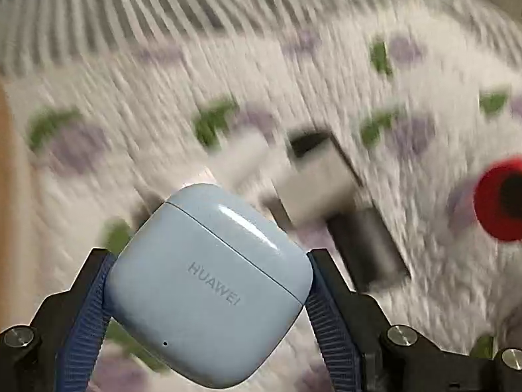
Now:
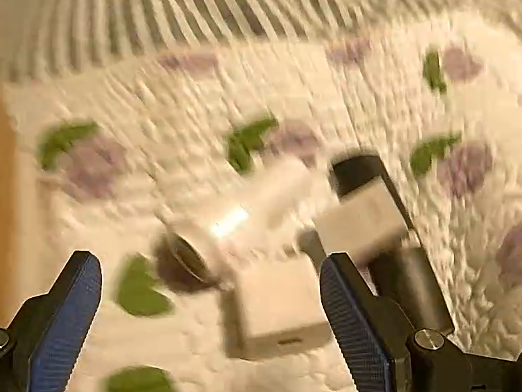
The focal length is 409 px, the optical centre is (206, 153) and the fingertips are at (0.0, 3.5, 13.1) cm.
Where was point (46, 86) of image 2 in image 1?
[31, 80]
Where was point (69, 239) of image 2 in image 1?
[57, 211]
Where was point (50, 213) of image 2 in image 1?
[39, 189]
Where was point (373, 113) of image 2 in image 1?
[325, 96]
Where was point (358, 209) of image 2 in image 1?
[313, 175]
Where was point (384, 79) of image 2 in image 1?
[334, 65]
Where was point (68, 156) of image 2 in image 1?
[54, 139]
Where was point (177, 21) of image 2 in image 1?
[146, 21]
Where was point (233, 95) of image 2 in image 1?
[198, 83]
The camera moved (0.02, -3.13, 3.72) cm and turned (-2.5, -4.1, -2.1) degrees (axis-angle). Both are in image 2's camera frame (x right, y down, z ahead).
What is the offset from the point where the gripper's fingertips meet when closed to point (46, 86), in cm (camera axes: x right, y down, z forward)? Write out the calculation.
Same point in image 1: (31, 80)
Lens distortion: too large to triangulate
Estimated depth ~ 29.9 cm
Right of the camera ~ -12.4 cm
Down from the camera ~ -5.3 cm
Offset = (right, down, depth) - fingertips = (-12.4, -5.3, 29.9) - (0.0, 3.5, 13.1) = (-12.4, -8.8, 16.8) cm
Between the fingers? no
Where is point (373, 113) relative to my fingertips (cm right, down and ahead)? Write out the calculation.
Same point in image 1: (325, 96)
Lens distortion: significant, but it mostly cancels in the depth
Without the rotation = (325, 96) rotated by (2.5, 4.1, 2.1) degrees = (361, 81)
Disparity in y = 81 - 113 = -32 px
Pixels from centre = 81 - 153 = -72 px
Depth = (focal length * move down - pixels from centre * move ahead) / disparity = (409 * (-3.13) - (-72) * 3.72) / (-32) = (-1280.17 - (-267.84)) / (-32) = -1012.33 / (-32) = 31.6 cm
Right of the camera ~ 13.8 cm
Down from the camera ~ -3.3 cm
Offset = (right, down, depth) - fingertips = (13.8, -3.3, 31.6) - (0.0, 3.5, 13.1) = (13.8, -6.8, 18.5) cm
Between the fingers? no
